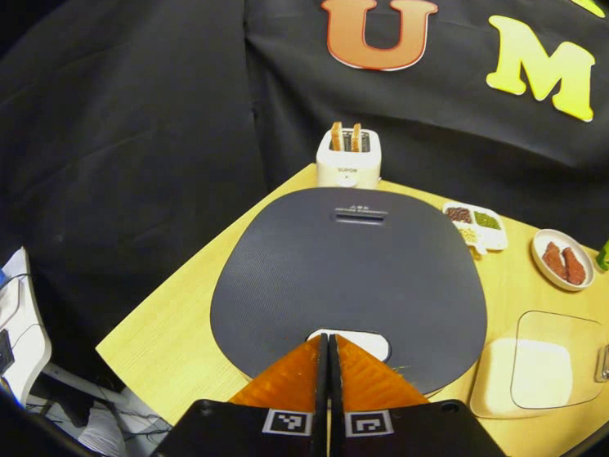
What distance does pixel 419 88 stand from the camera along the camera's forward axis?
0.56 metres

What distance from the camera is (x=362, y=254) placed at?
0.677 feet

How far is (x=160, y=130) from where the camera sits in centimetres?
61.4

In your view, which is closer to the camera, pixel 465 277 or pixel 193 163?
pixel 465 277

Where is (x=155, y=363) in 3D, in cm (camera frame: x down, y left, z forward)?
(22.0, 22.7, 29.0)

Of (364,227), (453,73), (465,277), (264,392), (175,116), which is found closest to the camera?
(264,392)

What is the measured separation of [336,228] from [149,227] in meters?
0.72

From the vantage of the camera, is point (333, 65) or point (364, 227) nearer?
point (364, 227)

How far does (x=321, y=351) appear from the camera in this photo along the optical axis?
118 mm

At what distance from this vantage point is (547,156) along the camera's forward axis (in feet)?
1.49

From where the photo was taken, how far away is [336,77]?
64.1 centimetres

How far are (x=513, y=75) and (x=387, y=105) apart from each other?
0.39 metres

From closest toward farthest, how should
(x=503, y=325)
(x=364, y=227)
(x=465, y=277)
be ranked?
(x=465, y=277)
(x=364, y=227)
(x=503, y=325)

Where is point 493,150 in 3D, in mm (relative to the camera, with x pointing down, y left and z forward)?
(-247, -502, 540)

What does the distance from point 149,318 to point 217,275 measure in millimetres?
152

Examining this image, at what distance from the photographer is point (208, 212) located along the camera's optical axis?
2.818 ft

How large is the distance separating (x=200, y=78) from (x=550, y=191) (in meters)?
1.10

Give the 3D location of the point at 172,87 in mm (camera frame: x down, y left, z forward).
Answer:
(-442, 386, 566)

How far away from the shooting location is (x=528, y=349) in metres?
0.24

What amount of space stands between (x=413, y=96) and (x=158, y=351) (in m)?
0.84

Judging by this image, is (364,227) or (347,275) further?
(364,227)

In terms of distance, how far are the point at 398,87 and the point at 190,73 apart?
1.951 feet

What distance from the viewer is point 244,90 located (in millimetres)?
722
